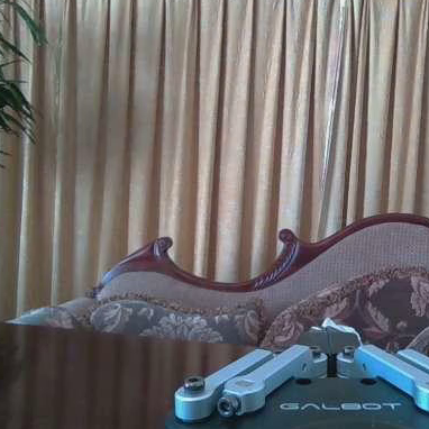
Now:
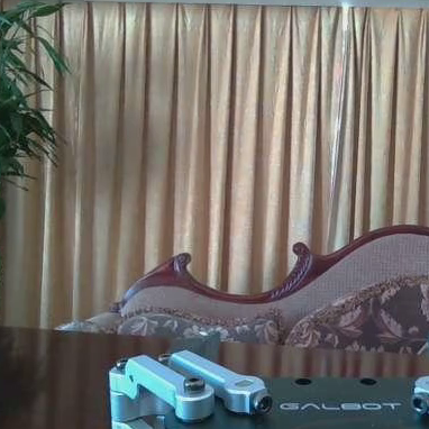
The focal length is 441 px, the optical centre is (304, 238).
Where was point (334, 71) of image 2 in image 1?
[329, 48]
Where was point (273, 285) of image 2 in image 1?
[259, 274]
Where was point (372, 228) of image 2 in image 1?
[365, 216]
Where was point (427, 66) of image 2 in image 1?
[428, 46]
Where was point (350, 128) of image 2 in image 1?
[345, 110]
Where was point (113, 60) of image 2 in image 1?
[97, 31]
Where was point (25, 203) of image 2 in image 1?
[3, 181]
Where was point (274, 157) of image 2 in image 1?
[264, 139]
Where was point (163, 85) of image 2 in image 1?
[149, 60]
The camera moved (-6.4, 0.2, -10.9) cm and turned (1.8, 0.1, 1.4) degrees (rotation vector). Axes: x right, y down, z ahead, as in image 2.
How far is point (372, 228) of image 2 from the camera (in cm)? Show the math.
Match in image 1: (365, 216)
Lens distortion: small
Corrected for the turn = (365, 216) rotated by (-1.8, -0.1, -1.4) degrees = (364, 228)
Disparity in x = 364 - 372 = -8 px, too small to triangulate
Estimated depth ≈ 258.4 cm
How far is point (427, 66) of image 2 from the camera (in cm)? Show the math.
Match in image 1: (428, 46)
Lens distortion: small
Corrected for the turn = (428, 46) rotated by (-1.8, -0.1, -1.4) degrees = (421, 59)
Disparity in y = 59 - 66 = -7 px, too small to triangulate
Estimated depth ≈ 256.7 cm
